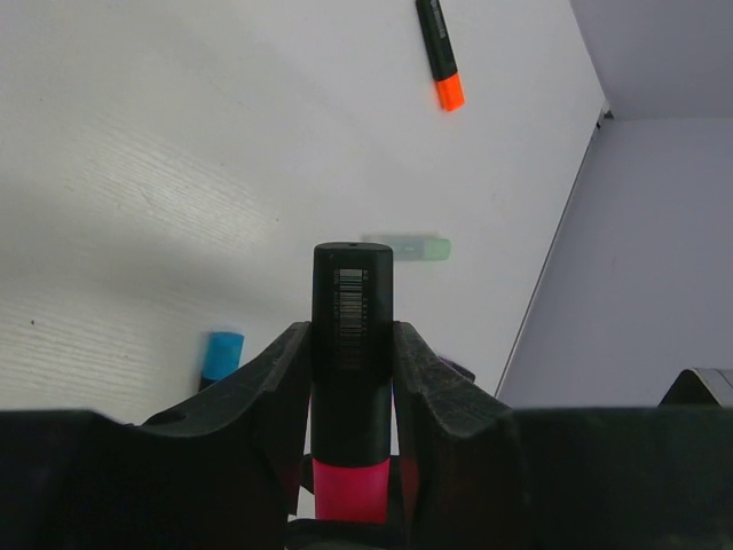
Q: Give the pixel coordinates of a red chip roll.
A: Red chip roll not visible.
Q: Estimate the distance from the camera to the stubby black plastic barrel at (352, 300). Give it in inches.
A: 5.4in.
